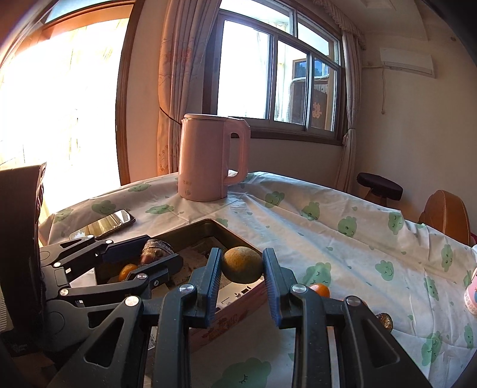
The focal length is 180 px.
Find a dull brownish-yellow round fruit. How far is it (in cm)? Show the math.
Position in the image: (242, 266)
Opposite edges: (240, 283), (245, 246)
Span in pixels = √((245 − 240)² + (283 − 246)²) = 37 px
True span ≈ 2.3 cm
Distance = focal length × true span ÷ span in pixels = 180 × 2.3 ÷ 37 = 11.2 cm
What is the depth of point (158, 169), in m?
1.005
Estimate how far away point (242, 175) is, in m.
0.447
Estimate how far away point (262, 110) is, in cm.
139.0
